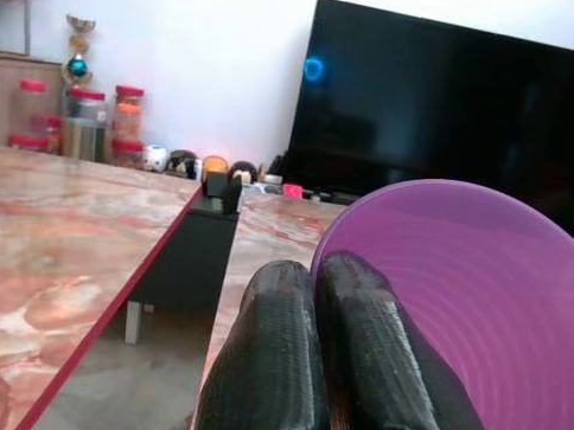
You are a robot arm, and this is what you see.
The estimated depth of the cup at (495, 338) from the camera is 130mm.
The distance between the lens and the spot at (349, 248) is 119mm.
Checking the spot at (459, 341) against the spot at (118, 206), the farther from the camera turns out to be the spot at (118, 206).
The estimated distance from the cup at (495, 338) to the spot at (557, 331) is 17mm.
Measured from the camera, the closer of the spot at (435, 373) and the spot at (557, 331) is the spot at (435, 373).
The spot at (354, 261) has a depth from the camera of 92mm.
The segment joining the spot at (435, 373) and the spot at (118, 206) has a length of 780mm.
